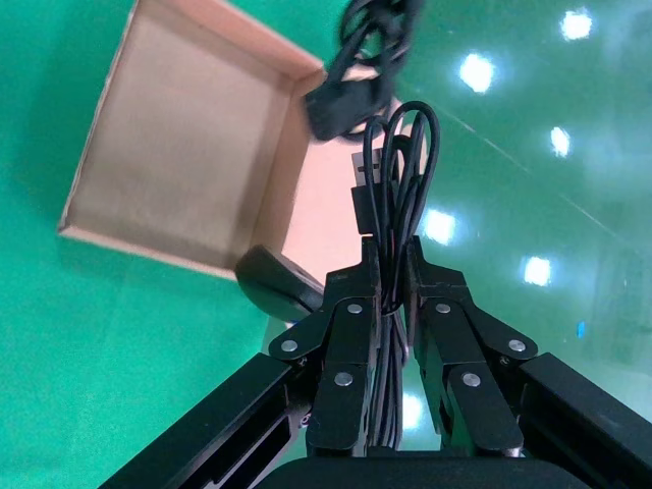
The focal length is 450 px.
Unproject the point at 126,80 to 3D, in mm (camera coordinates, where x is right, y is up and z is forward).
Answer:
(-171, 141, 399)

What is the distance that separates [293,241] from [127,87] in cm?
20.8

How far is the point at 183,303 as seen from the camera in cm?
42.4

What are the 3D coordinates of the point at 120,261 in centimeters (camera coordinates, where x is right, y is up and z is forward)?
(-17.5, -1.5, 39.6)

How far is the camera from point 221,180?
44.5 centimetres

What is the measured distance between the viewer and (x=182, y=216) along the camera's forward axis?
42.4cm

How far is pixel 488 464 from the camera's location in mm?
64

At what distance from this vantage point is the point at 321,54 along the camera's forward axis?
1.674 ft

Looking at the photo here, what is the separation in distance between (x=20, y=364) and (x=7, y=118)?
186 millimetres

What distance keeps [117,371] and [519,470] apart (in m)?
0.396

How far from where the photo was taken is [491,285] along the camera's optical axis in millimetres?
691

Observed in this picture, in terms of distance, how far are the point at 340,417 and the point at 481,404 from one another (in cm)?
2.6

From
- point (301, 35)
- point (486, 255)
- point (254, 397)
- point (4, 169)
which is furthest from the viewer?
point (486, 255)

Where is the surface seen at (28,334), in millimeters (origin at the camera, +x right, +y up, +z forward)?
(-228, -70, 360)

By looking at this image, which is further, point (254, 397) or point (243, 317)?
point (243, 317)

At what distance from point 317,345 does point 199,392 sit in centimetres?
36.8

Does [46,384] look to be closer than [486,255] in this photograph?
Yes

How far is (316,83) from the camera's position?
18.50 inches

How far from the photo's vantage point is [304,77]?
19.06 inches

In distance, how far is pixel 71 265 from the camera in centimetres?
37.7

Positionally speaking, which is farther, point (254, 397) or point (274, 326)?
point (274, 326)

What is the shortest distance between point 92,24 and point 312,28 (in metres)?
0.223

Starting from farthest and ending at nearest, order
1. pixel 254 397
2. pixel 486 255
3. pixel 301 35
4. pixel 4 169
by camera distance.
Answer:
pixel 486 255, pixel 301 35, pixel 4 169, pixel 254 397
